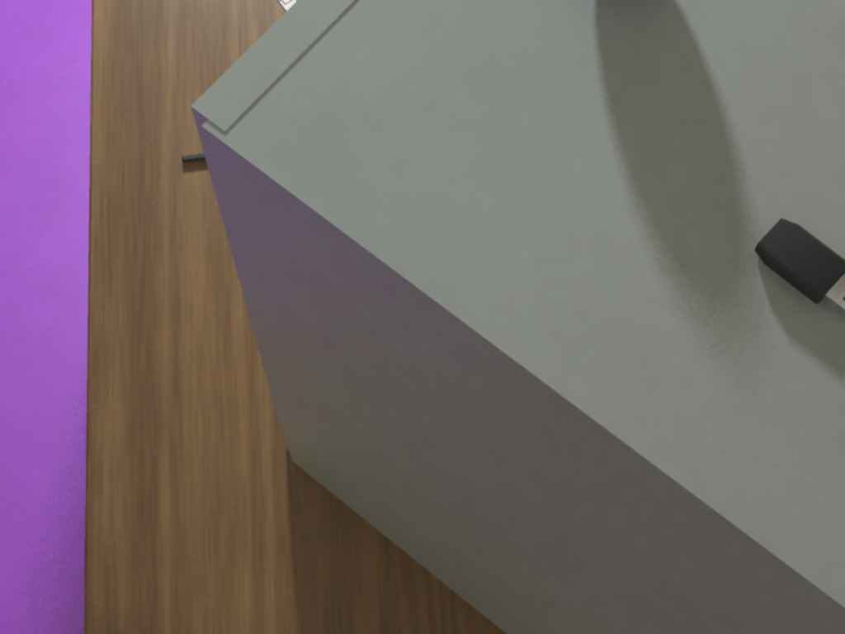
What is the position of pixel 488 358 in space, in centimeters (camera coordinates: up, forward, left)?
(-1.5, 55.5, -2.3)

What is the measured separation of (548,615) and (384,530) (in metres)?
0.147

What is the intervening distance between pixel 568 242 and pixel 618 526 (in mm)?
118

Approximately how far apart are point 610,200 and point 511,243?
39 millimetres

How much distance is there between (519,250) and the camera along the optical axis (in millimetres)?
555

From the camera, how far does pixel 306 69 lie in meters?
0.584

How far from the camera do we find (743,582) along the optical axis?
553 millimetres

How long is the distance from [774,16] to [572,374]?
165 mm

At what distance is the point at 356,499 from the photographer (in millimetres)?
901

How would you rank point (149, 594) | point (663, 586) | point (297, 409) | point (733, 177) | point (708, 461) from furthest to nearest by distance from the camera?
point (149, 594), point (297, 409), point (663, 586), point (733, 177), point (708, 461)

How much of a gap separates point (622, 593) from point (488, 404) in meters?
0.127

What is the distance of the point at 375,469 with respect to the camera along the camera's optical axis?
2.650 feet

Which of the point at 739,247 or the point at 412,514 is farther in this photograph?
the point at 412,514

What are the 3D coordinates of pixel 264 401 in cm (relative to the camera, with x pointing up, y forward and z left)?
(-5.1, 95.7, 9.6)

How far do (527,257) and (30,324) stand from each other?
4.633 feet

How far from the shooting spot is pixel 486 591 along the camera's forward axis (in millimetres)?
851

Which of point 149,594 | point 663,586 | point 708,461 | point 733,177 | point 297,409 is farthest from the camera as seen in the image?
point 149,594

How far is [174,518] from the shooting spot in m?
0.929

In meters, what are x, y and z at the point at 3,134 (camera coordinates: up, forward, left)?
(0.227, 1.974, 0.523)

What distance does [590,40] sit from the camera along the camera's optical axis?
58.8 cm

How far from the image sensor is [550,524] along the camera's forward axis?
0.664 meters

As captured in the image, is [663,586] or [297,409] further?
[297,409]
